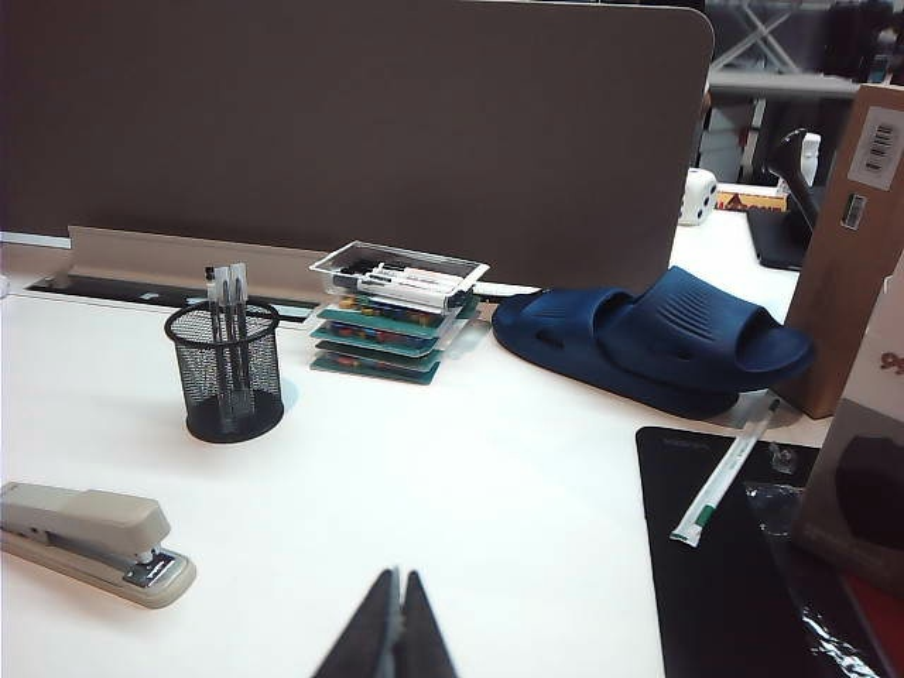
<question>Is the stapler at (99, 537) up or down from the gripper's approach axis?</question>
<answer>Down</answer>
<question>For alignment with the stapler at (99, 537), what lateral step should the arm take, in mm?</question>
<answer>Left by 218 millimetres</answer>
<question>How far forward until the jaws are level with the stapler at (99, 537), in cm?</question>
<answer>20.9 centimetres</answer>
